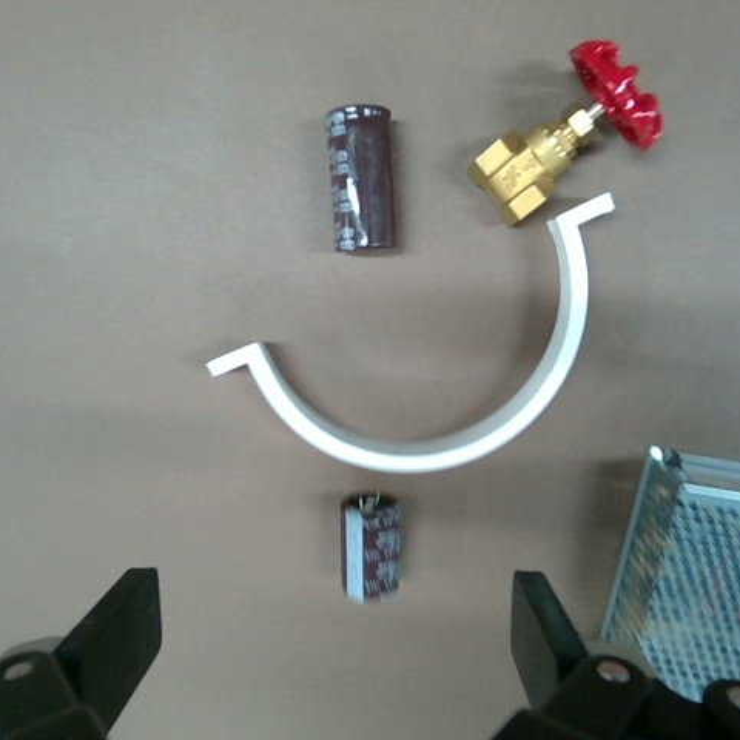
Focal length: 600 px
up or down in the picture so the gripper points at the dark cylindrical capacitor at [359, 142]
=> Up
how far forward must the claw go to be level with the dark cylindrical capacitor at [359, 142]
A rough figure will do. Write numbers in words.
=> Four inches
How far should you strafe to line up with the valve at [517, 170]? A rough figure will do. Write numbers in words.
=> Right: three inches
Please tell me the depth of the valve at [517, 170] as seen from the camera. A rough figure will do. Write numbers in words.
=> Ten inches
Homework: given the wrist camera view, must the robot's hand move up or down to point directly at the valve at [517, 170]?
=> Up
